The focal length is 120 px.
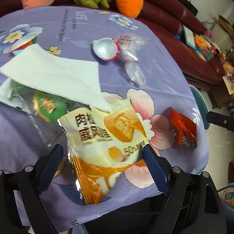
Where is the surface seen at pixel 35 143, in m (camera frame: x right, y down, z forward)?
(-0.101, 0.033, 0.115)

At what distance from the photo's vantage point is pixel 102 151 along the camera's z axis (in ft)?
0.314

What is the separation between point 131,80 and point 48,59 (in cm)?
15.6

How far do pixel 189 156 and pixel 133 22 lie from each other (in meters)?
0.552

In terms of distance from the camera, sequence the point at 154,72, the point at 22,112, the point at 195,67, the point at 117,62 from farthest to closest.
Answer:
the point at 195,67, the point at 154,72, the point at 117,62, the point at 22,112

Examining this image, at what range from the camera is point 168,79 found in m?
0.282

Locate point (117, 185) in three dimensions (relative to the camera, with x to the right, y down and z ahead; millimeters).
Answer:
(3, 92, 136)

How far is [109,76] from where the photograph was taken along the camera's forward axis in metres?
0.205

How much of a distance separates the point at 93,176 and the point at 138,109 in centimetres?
14.1

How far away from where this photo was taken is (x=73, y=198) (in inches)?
4.21

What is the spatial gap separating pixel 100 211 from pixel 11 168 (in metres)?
0.129

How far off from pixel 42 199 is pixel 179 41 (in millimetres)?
1294

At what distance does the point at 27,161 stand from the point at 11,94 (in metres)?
0.088

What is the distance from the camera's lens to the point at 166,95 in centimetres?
24.7

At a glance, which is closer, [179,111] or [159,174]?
[159,174]

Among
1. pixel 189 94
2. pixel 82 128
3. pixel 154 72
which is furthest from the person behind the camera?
pixel 189 94

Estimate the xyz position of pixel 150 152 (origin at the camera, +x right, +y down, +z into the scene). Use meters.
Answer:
(0.031, 0.032, 0.101)

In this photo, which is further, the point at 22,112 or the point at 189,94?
the point at 189,94

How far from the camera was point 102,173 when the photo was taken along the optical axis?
90 mm

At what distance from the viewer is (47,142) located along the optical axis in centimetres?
12.1

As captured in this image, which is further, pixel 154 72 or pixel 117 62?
pixel 154 72

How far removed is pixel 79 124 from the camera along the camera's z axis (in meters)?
0.099

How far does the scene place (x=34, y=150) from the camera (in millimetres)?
112
